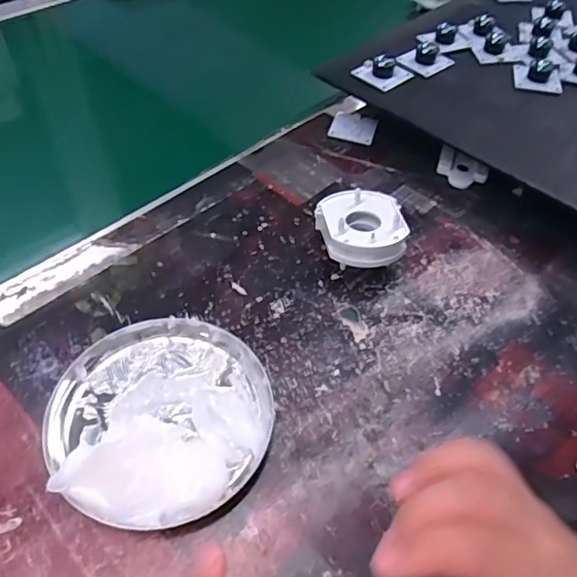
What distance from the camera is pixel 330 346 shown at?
0.360 m

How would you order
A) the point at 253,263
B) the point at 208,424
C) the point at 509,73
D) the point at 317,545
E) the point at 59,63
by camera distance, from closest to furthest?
the point at 317,545 → the point at 208,424 → the point at 253,263 → the point at 509,73 → the point at 59,63

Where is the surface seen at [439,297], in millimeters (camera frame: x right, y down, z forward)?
(111, 6, 391)

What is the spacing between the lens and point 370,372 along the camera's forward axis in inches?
13.69

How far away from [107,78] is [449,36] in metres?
0.506

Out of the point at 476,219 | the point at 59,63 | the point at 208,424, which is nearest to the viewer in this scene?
the point at 208,424

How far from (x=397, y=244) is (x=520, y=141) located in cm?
16.4

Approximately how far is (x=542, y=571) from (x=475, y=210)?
1.027ft

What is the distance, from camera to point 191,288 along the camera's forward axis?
1.267 feet

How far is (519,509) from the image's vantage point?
20.7 cm

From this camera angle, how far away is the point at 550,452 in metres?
0.318

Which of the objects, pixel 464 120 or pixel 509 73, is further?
pixel 509 73

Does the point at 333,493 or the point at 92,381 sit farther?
the point at 92,381

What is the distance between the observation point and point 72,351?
13.77 inches

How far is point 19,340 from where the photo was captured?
353 mm

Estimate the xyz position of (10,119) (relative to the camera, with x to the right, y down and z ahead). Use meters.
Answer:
(-0.395, -0.241, 0.758)

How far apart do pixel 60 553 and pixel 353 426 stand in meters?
0.172

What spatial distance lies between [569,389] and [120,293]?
0.310m

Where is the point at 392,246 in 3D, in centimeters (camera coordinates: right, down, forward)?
(7.3, -2.9, 37.6)

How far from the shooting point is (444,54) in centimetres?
53.6

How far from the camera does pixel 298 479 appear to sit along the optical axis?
0.303 meters

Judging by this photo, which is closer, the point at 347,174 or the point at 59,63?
the point at 347,174

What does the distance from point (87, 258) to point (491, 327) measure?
0.298 metres
